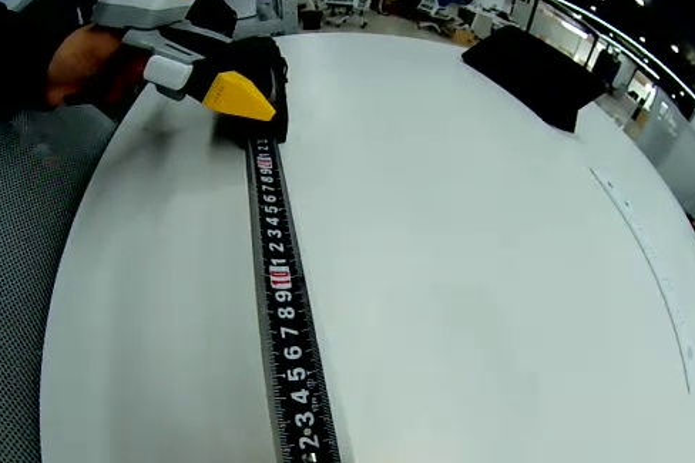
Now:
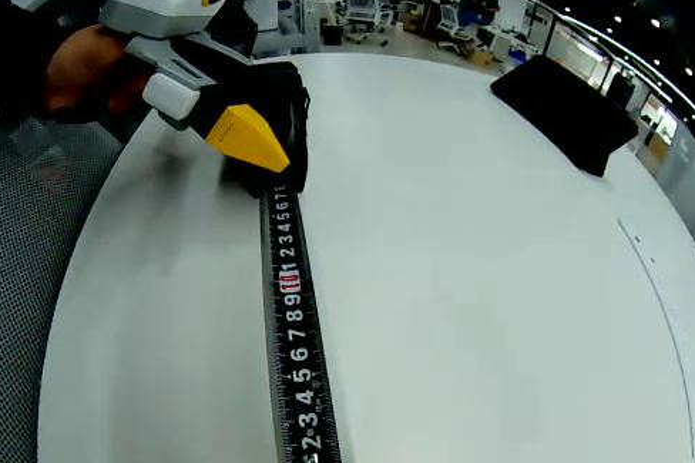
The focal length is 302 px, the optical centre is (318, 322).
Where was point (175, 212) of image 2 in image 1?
[170, 171]
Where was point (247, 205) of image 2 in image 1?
[234, 157]
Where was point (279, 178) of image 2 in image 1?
[263, 131]
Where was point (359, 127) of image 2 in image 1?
[336, 94]
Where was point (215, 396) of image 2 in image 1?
[208, 312]
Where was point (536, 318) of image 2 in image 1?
[507, 241]
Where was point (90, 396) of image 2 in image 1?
[90, 333]
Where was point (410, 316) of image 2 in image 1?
[385, 236]
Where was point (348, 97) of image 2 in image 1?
[326, 71]
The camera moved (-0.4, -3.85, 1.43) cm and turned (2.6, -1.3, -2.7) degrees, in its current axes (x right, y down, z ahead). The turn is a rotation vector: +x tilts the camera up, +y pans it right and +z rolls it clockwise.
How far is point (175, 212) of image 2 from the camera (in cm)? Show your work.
Same point in image 1: (170, 171)
Lens distortion: too large to triangulate
Depth ≈ 20.1 cm
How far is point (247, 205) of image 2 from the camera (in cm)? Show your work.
Same point in image 1: (234, 157)
Lens distortion: too large to triangulate
Depth ≈ 19.9 cm
